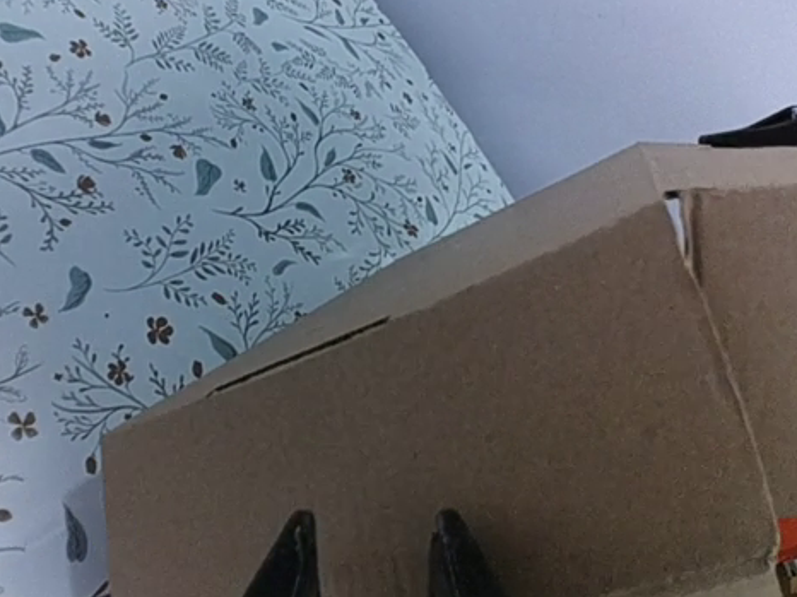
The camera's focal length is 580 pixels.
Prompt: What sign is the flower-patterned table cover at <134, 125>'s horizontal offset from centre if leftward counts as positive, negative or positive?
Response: positive

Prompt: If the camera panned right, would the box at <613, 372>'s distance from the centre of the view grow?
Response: no

